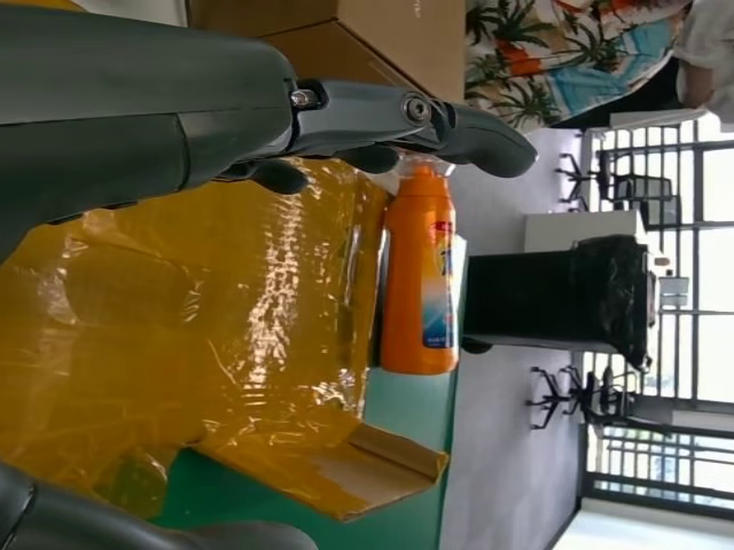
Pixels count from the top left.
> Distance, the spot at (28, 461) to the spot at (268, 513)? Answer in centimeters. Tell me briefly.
approx 18cm
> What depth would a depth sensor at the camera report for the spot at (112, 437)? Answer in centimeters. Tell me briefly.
Roughly 23cm.
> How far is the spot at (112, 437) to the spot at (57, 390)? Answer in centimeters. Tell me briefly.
It comes to 4cm.
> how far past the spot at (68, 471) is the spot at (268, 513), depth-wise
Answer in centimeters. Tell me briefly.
Approximately 12cm.
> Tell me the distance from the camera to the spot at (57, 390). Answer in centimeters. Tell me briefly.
Somewhere near 21cm.
